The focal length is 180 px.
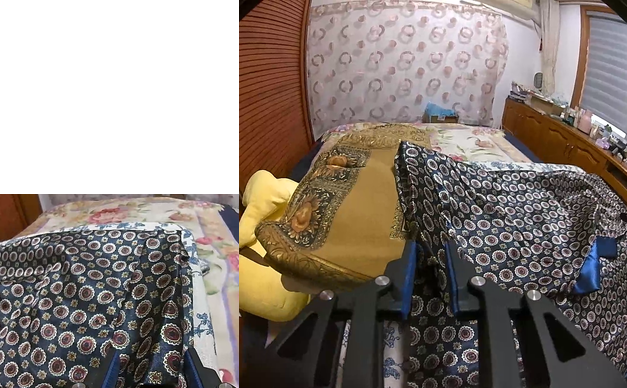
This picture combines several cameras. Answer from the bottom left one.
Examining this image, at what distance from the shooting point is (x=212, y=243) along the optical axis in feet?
2.266

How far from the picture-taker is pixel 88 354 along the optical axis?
0.146 m

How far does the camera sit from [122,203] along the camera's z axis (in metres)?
1.213

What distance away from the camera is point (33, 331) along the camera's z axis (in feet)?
0.557

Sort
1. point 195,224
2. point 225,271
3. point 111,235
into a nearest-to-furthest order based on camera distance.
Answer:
point 111,235, point 225,271, point 195,224

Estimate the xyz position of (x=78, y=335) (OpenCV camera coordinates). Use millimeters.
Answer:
(-39, 40, 160)

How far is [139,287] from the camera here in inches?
6.82

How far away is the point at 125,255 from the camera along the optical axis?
223mm

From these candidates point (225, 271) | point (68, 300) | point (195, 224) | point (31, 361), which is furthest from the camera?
point (195, 224)

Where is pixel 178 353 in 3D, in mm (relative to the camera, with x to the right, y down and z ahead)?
(36, 39, 105)

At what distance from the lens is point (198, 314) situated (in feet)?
0.469

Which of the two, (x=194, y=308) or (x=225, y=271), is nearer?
(x=194, y=308)

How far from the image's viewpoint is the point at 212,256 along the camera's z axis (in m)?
0.616

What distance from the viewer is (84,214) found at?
1.159m

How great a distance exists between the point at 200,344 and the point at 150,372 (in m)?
0.051

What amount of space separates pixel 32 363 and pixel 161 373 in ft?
0.389

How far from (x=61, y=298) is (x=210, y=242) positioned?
2.340 ft

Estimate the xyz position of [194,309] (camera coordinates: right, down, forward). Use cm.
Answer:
(6.4, 1.6, 14.6)

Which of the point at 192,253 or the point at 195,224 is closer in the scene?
the point at 192,253

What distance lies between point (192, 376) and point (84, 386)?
0.055m

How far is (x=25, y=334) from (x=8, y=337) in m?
0.022

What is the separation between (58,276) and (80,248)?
1.99 inches

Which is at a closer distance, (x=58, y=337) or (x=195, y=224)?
(x=58, y=337)
